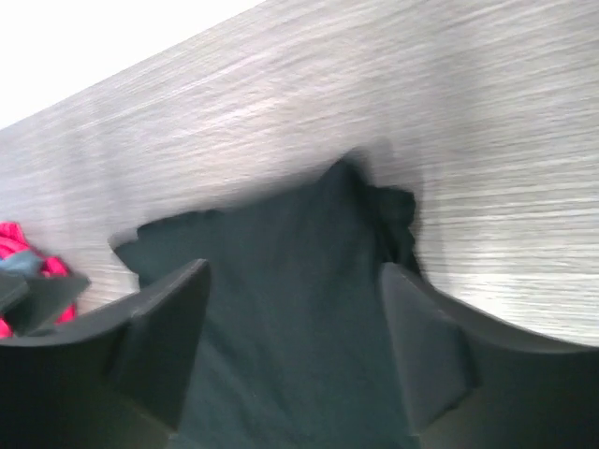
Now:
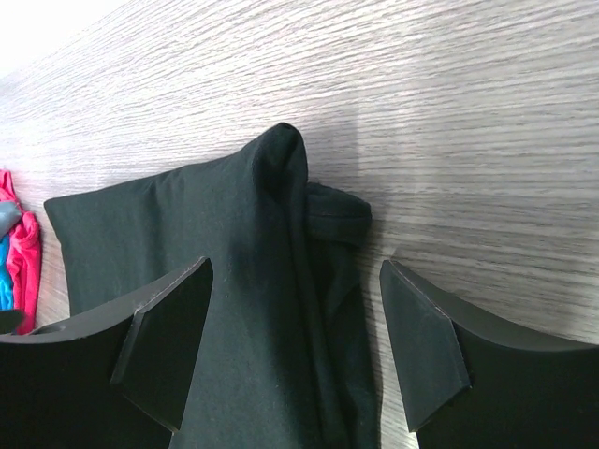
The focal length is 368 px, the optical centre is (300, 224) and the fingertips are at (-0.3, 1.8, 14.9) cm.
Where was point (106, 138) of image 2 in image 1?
[142, 175]
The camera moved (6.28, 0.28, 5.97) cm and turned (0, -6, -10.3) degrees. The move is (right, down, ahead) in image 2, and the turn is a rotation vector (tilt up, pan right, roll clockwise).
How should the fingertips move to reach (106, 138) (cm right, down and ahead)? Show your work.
Match in image 1: (142, 175)
Lens distortion: small
With the camera's turn undone = (142, 175) rotated by (0, 6, 10.3) degrees = (196, 154)
Parallax in x = 196 − 106 = 90 px
Pixels from centre = 196 − 300 = -104 px
Depth = (focal length × move right − pixels from centre × move ahead) / parallax = (368 × 6.28 − (-104) × 5.97) / 90 = (2311.04 − (-620.88)) / 90 = 2931.92 / 90 = 32.6 cm
Right of the camera ≈ -17.5 cm
Down from the camera ≈ -7.6 cm
Offset = (right, down, depth) − fingertips = (-17.5, -7.6, 32.6) − (-0.3, 1.8, 14.9) = (-17.2, -9.4, 17.7) cm
If I closed now, would that point be between the fingertips? no
